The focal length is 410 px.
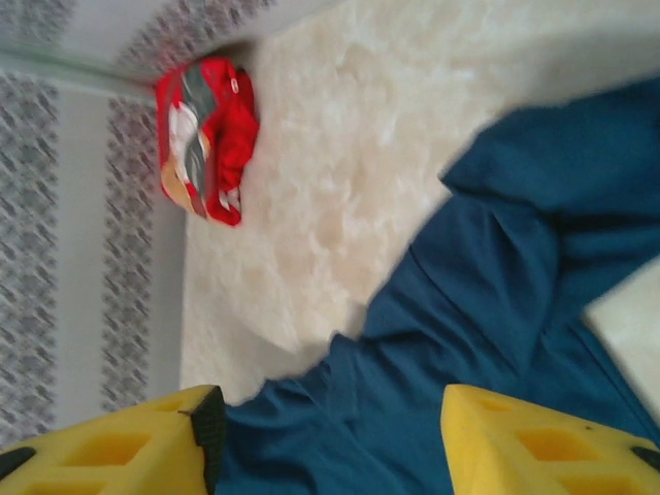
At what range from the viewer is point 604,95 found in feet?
0.621

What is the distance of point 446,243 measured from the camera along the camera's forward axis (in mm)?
239

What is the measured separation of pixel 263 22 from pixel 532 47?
279 mm

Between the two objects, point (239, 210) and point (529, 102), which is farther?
point (239, 210)

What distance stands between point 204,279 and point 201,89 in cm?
25.7

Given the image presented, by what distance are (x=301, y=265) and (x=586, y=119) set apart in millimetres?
269

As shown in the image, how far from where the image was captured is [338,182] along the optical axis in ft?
1.157

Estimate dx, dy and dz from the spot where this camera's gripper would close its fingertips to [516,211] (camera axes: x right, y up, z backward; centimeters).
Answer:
(9.2, 5.5, -10.7)

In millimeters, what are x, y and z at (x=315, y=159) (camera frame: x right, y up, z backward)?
(-14, 86, -378)

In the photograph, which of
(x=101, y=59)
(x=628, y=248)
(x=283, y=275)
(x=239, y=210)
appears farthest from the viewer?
(x=101, y=59)

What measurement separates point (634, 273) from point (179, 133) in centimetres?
50.6

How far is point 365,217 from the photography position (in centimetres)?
32.8

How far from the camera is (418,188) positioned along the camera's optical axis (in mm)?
287

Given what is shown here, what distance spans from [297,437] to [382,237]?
195 mm

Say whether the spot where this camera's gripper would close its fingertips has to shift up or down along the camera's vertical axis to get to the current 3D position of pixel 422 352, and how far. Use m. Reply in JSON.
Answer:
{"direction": "down", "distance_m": 0.028}

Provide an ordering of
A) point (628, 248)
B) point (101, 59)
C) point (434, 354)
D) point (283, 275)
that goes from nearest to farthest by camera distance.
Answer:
point (628, 248) < point (434, 354) < point (283, 275) < point (101, 59)

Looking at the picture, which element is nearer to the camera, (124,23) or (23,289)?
(124,23)

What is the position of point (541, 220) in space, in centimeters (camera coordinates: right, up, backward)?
(10.2, 1.5, -19.3)

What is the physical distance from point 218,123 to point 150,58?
181 mm

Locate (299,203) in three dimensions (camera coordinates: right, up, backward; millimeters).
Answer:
(-30, 47, -399)

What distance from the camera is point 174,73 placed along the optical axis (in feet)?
1.798

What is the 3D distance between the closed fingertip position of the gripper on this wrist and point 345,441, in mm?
263

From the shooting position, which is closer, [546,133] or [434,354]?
[546,133]

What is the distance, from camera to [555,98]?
21.6 centimetres

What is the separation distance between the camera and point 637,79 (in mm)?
187

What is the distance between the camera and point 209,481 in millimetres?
87

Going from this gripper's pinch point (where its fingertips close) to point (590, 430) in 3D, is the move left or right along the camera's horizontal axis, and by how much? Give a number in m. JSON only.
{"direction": "right", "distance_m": 0.044}
